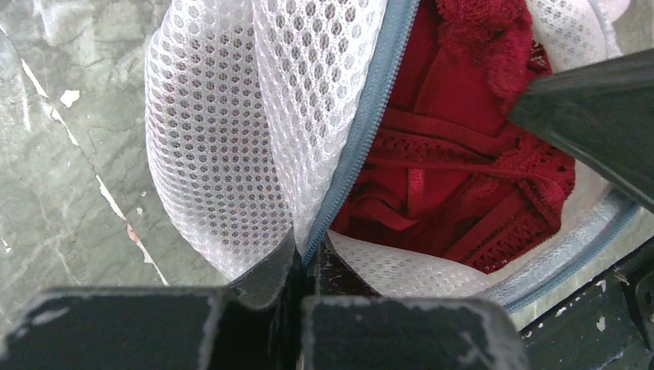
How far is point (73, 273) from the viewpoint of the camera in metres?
0.164

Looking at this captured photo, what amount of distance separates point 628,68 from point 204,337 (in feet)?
0.403

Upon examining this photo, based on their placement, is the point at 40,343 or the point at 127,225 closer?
the point at 40,343

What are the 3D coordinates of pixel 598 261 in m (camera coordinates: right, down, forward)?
(0.204, 0.058, 0.254)

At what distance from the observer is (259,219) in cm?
14.2

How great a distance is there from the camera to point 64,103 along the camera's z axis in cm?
15.6

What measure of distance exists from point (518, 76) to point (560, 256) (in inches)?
2.57

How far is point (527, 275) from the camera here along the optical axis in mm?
123

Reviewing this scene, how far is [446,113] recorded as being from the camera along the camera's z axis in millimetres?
136

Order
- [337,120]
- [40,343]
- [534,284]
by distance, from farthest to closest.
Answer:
1. [534,284]
2. [337,120]
3. [40,343]

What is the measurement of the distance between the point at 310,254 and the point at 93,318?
73mm

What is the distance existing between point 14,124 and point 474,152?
0.202 metres

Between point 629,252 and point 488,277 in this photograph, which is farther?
point 629,252

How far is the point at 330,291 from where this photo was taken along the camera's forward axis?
0.075 meters

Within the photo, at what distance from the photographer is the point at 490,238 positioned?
0.468 ft

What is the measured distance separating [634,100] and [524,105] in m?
0.027

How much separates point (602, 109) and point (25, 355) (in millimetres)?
132

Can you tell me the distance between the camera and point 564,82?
0.104m

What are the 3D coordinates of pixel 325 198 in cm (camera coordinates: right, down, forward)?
(0.0, 0.4, 9.7)

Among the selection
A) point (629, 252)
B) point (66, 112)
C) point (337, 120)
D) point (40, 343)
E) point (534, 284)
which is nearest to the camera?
point (40, 343)

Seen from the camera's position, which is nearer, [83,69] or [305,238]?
[305,238]

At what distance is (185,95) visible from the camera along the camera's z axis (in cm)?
11.4

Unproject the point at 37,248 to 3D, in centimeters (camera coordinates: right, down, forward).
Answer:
(-13.7, 3.0, 15.9)
